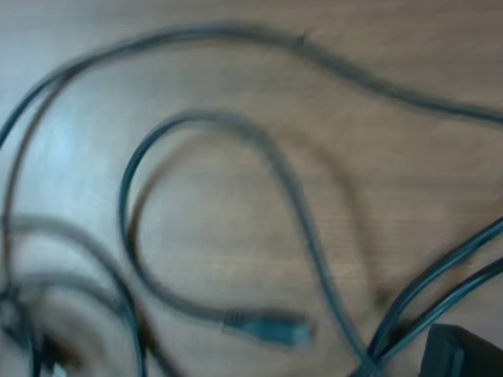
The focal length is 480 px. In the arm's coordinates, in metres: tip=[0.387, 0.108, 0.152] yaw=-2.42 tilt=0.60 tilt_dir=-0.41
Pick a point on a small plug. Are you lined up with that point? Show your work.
Small plug: pixel (279, 327)
Going straight down, the gripper lands at: (292, 271)
Offset right in the picture: about -0.007 m
Offset up in the picture: about -0.030 m
Picture right, in the arm's axes = (cos(yaw), sin(yaw)) = (cos(-2.42), sin(-2.42)) = (-0.751, -0.661)
Picture up, in the arm's axes = (-sin(yaw), cos(yaw)) = (0.661, -0.751)
Move = offset right * picture right + offset up * picture up = -0.007 * (-0.751, -0.661) + (-0.030) * (0.661, -0.751) = (-0.015, 0.027) m
New position = tip + move = (0.387, 0.108) + (-0.015, 0.027) = (0.372, 0.135) m
Length of the move = sqrt((-0.015)^2 + 0.027^2) = 0.031 m
Lined up (within 0.02 m)? 0.031 >= 0.02, so no
